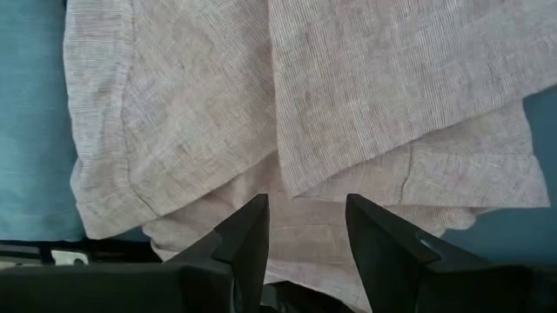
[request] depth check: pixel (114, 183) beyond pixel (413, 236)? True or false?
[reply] True
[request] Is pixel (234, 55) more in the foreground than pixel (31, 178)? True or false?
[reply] True
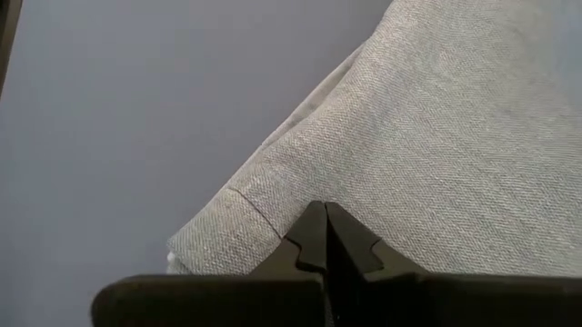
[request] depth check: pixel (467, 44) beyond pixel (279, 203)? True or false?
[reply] True
